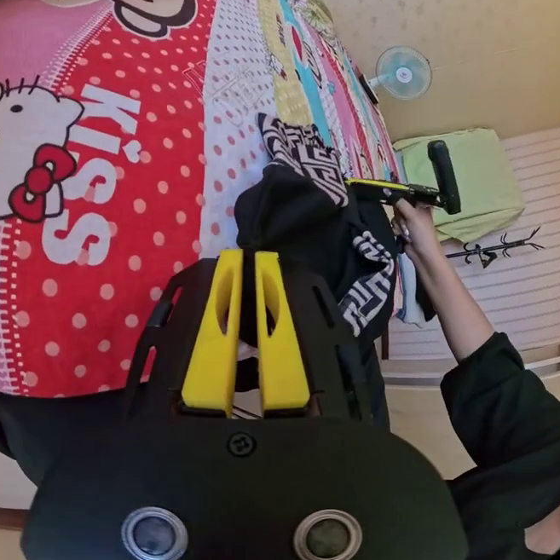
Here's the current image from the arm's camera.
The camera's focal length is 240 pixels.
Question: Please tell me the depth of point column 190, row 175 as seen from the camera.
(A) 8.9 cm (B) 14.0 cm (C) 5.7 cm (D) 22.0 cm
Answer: (B) 14.0 cm

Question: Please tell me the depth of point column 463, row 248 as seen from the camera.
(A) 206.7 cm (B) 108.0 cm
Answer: (A) 206.7 cm

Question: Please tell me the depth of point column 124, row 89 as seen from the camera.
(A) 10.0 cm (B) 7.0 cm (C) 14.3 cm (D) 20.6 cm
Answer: (A) 10.0 cm

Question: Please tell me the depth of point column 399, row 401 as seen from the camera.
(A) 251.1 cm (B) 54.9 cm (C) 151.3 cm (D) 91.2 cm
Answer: (C) 151.3 cm

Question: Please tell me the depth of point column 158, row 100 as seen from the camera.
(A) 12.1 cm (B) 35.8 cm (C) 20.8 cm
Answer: (A) 12.1 cm

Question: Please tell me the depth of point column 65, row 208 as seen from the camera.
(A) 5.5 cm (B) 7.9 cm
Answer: (B) 7.9 cm

